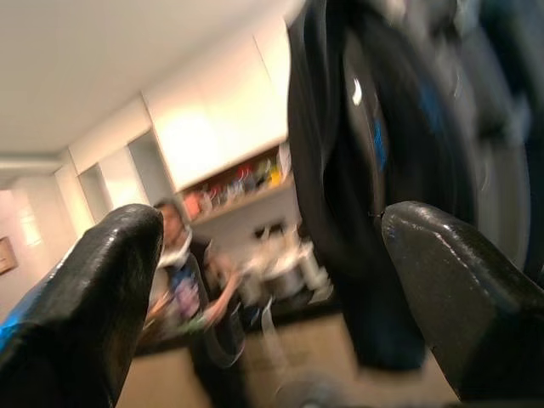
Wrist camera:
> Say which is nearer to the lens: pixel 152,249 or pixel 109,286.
pixel 109,286
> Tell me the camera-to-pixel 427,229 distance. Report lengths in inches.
3.1
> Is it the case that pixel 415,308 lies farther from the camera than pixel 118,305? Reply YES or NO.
YES
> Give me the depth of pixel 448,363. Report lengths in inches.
2.9
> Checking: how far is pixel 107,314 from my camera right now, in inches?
2.4
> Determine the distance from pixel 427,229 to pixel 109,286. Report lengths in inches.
2.7
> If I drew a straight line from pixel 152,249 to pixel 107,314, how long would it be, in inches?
1.1
